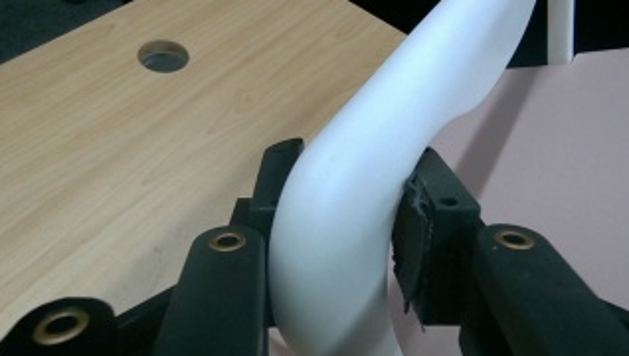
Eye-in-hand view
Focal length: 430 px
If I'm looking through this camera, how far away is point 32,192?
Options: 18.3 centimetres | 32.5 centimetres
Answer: 32.5 centimetres
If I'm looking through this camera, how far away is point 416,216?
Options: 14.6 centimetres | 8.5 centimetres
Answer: 8.5 centimetres
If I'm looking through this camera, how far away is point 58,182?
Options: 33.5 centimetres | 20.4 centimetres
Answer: 33.5 centimetres
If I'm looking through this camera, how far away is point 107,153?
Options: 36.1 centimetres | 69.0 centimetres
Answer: 36.1 centimetres
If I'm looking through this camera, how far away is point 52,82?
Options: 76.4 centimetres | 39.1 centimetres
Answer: 39.1 centimetres
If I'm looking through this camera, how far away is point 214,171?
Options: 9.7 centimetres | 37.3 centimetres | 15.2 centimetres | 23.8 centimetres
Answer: 37.3 centimetres
